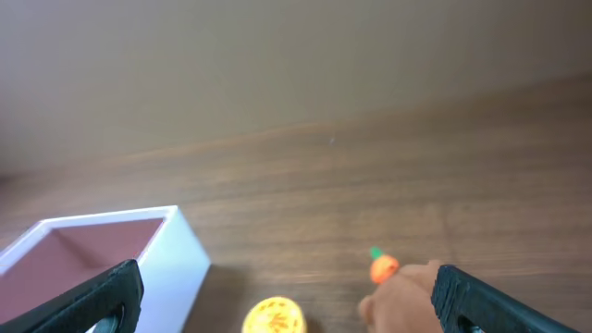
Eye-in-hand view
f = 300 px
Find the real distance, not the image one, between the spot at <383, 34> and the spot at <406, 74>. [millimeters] 84 millimeters
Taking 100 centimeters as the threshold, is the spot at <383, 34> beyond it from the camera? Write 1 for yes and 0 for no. 0
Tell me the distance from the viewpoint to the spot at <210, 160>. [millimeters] 583 millimeters
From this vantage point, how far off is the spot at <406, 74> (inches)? 21.2 inches
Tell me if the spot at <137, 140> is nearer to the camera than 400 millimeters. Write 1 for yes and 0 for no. 0
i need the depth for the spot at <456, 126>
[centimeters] 47.0 centimeters
